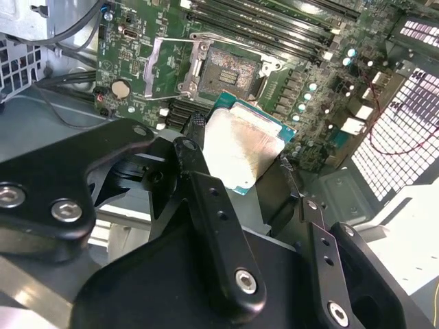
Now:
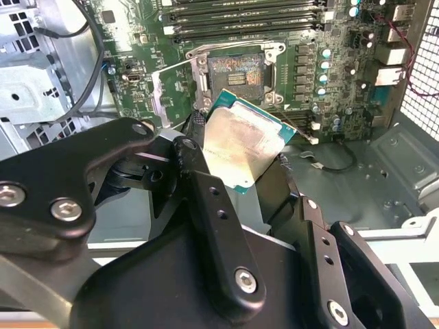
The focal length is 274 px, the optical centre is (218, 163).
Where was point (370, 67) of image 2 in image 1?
[340, 113]
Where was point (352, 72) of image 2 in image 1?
[326, 111]
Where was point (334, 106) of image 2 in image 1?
[300, 135]
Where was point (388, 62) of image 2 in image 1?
[357, 115]
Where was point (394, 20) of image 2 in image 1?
[373, 82]
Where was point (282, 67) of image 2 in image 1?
[272, 83]
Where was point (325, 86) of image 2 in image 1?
[300, 115]
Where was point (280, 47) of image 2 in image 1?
[277, 65]
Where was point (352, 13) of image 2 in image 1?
[345, 62]
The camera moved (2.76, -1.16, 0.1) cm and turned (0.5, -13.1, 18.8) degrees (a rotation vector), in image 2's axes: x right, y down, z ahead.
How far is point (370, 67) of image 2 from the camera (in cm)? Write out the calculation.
Same point in image 1: (340, 113)
Lens distortion: small
Without the rotation = (340, 113) rotated by (-0.5, 13.1, -18.8) degrees = (397, 56)
Shift in x = 397 - 370 = 27 px
Pixels from centre = 397 - 218 = 179 px
Depth = (focal length · move right - pixels from centre · move ahead) / shift = (274 · 2.76 - 179 · 0.1) / 27 = (756.24 - 17.9) / 27 = 738.34 / 27 = 27.3 cm
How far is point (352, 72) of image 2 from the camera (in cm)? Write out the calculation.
Same point in image 1: (326, 111)
Lens distortion: small
Without the rotation = (326, 111) rotated by (-0.5, 13.1, -18.8) degrees = (379, 61)
Shift in x = 379 - 352 = 27 px
Pixels from centre = 379 - 218 = 161 px
Depth = (focal length · move right - pixels from centre · move ahead) / shift = (274 · 2.76 - 161 · 0.1) / 27 = (756.24 - 16.1) / 27 = 740.14 / 27 = 27.4 cm
